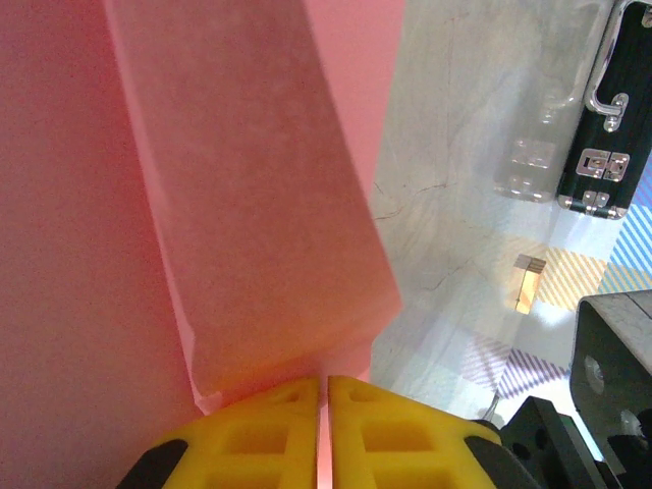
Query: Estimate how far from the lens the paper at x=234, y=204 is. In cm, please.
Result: 7.1 cm
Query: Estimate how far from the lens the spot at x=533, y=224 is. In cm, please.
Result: 37.7 cm
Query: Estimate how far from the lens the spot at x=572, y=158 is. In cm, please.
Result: 41.6 cm
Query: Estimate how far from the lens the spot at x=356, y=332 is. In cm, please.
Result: 12.6 cm
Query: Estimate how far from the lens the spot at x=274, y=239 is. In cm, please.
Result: 8.3 cm
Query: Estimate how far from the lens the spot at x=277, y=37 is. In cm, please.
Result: 6.8 cm
